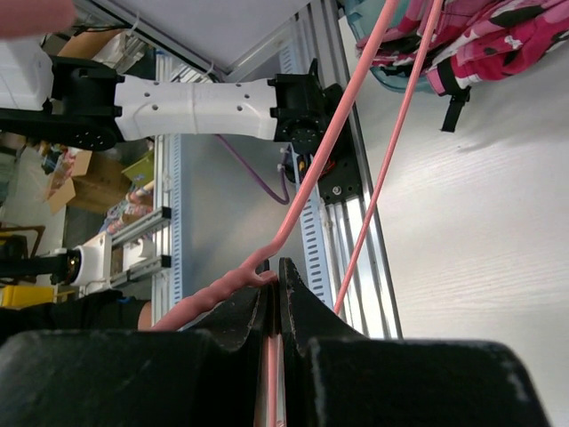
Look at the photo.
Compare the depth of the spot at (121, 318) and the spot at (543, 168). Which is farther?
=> the spot at (121, 318)
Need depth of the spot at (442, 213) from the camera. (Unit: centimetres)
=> about 43.1 centimeters
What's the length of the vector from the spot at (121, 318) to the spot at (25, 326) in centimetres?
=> about 27.5 centimeters
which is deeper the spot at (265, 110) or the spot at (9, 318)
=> the spot at (9, 318)
